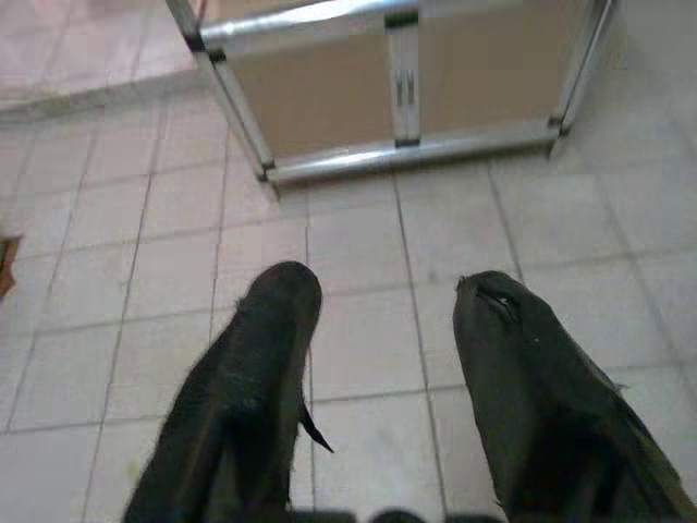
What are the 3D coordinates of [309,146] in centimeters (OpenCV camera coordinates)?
(-8.6, -23.1, 86.9)

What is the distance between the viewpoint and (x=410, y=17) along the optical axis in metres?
0.636

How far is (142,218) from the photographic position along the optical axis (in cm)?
102.9

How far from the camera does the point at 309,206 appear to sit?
964 millimetres

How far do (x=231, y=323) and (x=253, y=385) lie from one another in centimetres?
1.8

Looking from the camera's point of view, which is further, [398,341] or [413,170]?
[413,170]

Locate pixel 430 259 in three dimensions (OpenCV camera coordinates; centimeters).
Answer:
(15.2, -0.6, 85.9)

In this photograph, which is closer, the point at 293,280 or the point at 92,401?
the point at 293,280

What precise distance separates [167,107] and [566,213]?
3.445 ft

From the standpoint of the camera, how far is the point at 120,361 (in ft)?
2.855

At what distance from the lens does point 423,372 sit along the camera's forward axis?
76.7 centimetres

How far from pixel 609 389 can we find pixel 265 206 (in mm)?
958

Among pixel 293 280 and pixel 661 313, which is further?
pixel 661 313

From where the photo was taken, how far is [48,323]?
0.944 metres

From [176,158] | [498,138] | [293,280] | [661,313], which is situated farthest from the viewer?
[176,158]

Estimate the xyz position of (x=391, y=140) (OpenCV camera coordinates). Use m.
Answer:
(0.076, -0.245, 0.872)

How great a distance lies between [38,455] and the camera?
2.697 feet

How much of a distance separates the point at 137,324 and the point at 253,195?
368 mm

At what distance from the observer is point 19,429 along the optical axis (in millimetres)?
851

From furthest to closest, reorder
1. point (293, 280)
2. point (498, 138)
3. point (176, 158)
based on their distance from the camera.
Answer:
point (176, 158), point (498, 138), point (293, 280)

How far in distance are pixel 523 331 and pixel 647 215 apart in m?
0.935

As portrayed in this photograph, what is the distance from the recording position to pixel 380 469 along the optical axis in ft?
2.342

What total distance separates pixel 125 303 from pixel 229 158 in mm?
410
